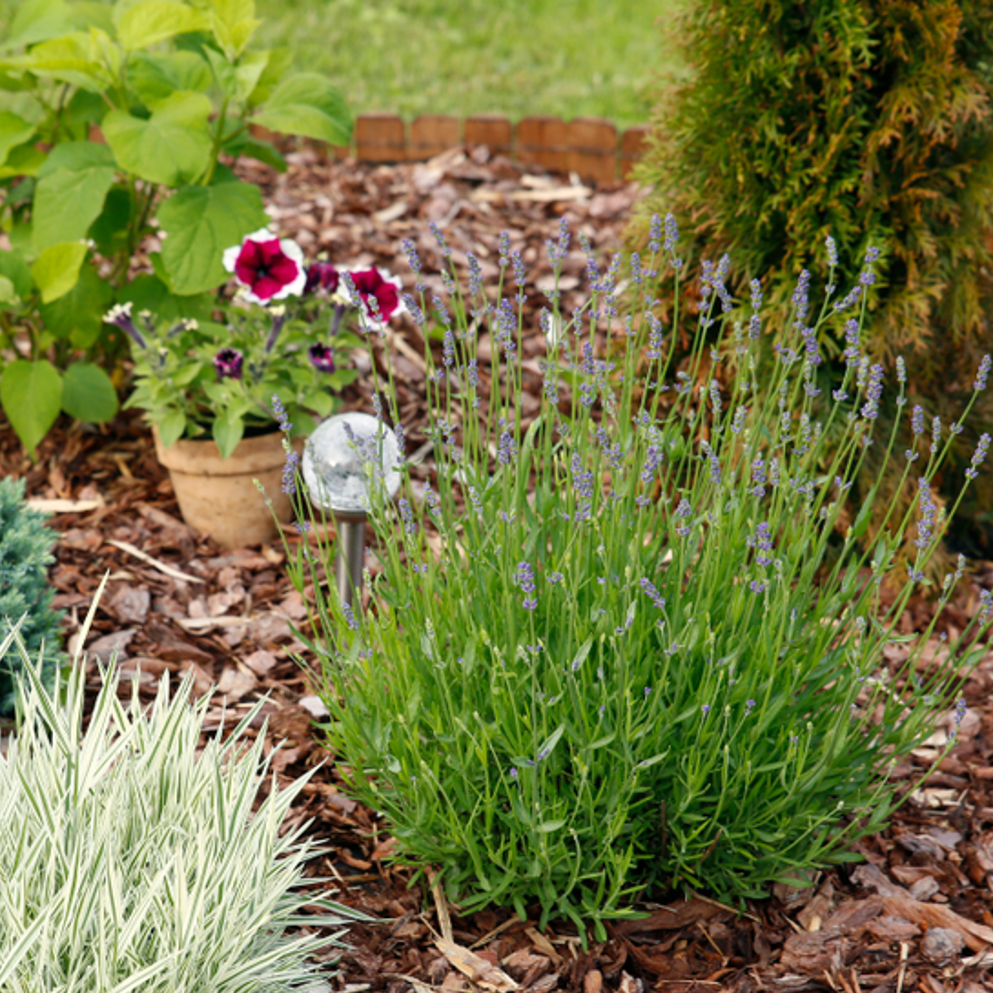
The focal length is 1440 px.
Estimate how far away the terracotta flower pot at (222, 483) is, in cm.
367.8
